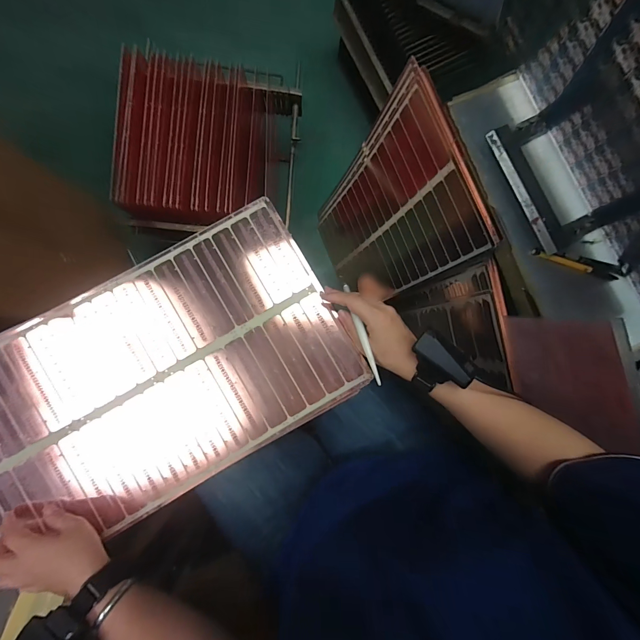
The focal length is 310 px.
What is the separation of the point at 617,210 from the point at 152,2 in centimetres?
165.3

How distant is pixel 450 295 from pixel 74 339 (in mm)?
683

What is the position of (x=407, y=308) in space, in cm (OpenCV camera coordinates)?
(23.9, -3.2, 84.8)

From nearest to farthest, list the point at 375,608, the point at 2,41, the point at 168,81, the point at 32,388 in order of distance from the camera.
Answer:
the point at 375,608 < the point at 32,388 < the point at 168,81 < the point at 2,41

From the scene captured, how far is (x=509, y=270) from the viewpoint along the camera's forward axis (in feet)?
1.629

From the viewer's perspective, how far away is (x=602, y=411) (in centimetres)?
41.5

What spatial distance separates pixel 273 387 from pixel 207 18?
156.9cm

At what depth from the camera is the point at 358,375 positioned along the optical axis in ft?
1.439

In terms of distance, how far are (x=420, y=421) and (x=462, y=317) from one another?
12.79 inches

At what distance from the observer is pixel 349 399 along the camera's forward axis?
452 mm

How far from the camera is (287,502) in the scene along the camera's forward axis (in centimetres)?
43.0

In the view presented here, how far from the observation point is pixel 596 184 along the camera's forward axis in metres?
0.415

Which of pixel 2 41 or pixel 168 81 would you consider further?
pixel 2 41

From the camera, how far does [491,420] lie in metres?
0.335

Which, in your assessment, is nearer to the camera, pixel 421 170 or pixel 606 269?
pixel 606 269

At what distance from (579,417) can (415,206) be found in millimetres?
445

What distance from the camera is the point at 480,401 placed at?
340 mm

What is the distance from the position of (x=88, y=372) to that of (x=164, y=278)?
6.51 inches

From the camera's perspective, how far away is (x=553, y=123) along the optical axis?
1.489 ft

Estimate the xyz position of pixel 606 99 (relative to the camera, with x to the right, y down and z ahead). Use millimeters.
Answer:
(305, -235, 330)

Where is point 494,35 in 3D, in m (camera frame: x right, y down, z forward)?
(0.364, -0.592, 0.644)

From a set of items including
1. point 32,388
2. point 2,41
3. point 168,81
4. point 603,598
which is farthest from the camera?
point 2,41

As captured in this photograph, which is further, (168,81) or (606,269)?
(168,81)
